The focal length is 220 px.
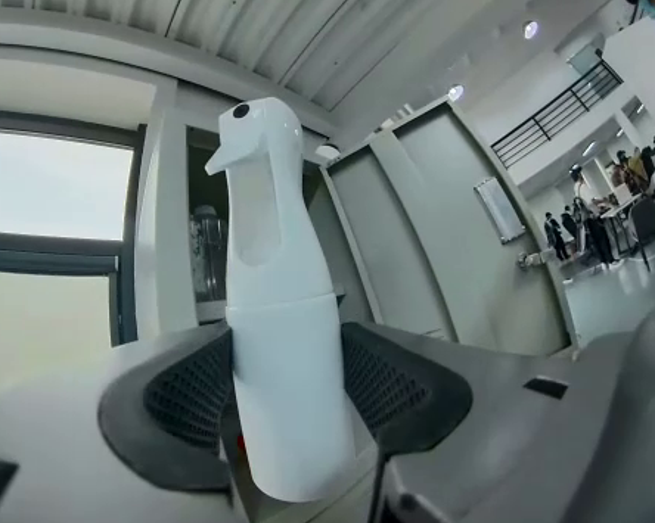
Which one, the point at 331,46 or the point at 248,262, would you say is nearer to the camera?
the point at 248,262

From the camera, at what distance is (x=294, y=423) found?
0.267 ft

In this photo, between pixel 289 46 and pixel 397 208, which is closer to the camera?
pixel 397 208

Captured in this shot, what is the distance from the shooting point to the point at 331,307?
0.322ft

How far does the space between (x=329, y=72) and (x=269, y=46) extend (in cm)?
45.0

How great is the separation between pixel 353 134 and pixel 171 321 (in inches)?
64.14

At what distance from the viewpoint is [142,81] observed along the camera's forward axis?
540 mm

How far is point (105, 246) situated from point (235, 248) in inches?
33.91

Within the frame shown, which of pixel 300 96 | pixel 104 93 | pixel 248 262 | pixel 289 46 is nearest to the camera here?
pixel 248 262

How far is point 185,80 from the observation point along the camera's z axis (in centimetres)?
70.5

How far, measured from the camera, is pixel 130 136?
712 millimetres

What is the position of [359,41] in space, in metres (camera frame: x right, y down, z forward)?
(0.262, -1.327, 0.989)

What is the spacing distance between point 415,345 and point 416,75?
160.0 centimetres

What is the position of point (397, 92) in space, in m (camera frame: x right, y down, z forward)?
(0.488, -1.040, 1.158)

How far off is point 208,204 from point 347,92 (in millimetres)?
1546

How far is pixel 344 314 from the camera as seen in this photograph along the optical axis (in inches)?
15.47

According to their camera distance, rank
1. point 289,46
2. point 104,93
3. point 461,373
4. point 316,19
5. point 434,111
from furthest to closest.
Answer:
point 289,46, point 316,19, point 104,93, point 434,111, point 461,373

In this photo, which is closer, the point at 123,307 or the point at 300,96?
the point at 123,307

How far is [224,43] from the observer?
74.6cm

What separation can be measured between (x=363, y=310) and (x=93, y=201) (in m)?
1.056

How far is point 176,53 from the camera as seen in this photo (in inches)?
23.06

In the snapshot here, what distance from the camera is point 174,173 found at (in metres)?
0.178

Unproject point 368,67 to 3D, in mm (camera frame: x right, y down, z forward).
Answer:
(335, -1294, 1179)
